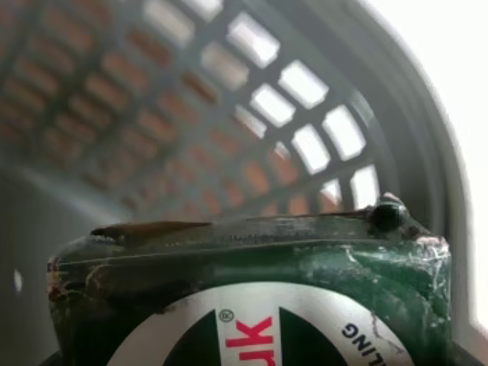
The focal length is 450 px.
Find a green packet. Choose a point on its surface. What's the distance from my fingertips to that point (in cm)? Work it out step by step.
Where the fingertips would meet: pixel (245, 357), depth ≈ 9.5 cm
Green packet: pixel (253, 330), depth ≈ 6.8 cm
Forward = object depth - fingertip depth = 6.8 - 9.5 = -2.7 cm
Right of the fingertips ≈ 0.2 cm
Down from the fingertips ≈ -1.4 cm
Total distance = sqrt(forward^2 + right^2 + down^2) = sqrt((-2.7)^2 + 0.2^2 + (-1.4)^2) = 3.0 cm
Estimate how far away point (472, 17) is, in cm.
36.6
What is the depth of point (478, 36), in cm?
37.6
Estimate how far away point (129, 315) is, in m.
0.07
